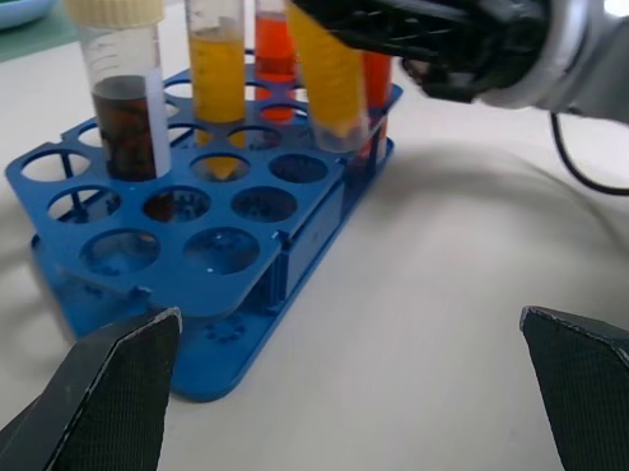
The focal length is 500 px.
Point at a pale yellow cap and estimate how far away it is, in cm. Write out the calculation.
Location: (98, 0)
Edge pixels: (64, 1), (162, 1)
Size in pixels = 162 - 64 = 98 px
Actual size ≈ 3.4 cm
Depth = focal length * actual size / size in pixels = 500 * 3.4 / 98 = 17.3 cm
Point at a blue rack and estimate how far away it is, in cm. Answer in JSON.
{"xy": [226, 251], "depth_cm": 19.7}
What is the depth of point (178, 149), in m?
0.25
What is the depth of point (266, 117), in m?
0.29
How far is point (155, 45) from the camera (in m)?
0.20
